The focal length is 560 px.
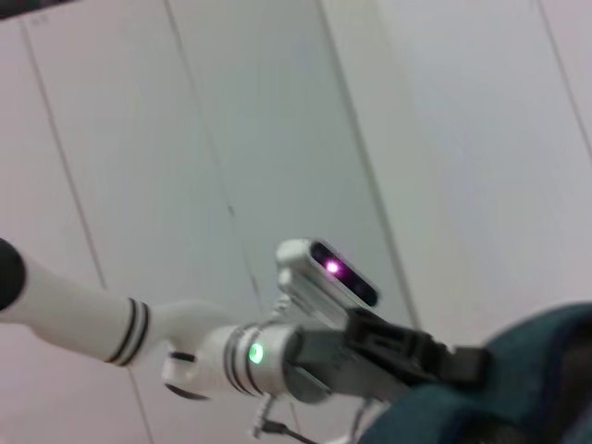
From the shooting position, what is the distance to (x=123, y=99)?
56.26 inches

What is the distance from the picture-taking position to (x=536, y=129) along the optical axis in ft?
2.210

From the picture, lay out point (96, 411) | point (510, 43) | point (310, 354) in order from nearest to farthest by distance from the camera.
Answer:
point (310, 354) < point (510, 43) < point (96, 411)

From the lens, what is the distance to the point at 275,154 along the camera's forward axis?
1441mm

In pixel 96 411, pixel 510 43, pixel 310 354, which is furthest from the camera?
pixel 96 411

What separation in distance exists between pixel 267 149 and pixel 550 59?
2.963ft

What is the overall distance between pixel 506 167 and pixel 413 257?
0.513 m

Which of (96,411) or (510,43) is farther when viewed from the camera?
(96,411)

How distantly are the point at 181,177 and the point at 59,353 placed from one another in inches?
20.28

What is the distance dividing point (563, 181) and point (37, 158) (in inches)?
48.04

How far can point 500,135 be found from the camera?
0.757 m

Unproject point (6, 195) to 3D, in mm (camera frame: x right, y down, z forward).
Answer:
(-726, -71, 1386)

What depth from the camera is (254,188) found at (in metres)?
1.434

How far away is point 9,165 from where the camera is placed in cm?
139.3

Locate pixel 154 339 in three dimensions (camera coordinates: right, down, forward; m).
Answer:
(-0.120, 0.094, 0.459)

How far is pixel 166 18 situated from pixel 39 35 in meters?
0.321

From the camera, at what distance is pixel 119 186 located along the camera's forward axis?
1411 mm

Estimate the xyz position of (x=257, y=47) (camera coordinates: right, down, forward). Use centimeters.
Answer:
(-11.6, -45.8, 145.5)

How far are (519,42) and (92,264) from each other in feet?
3.629

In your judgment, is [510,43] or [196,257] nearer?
[510,43]

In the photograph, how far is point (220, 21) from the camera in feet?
4.784

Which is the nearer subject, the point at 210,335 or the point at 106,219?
the point at 210,335

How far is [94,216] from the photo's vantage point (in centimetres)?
140.0
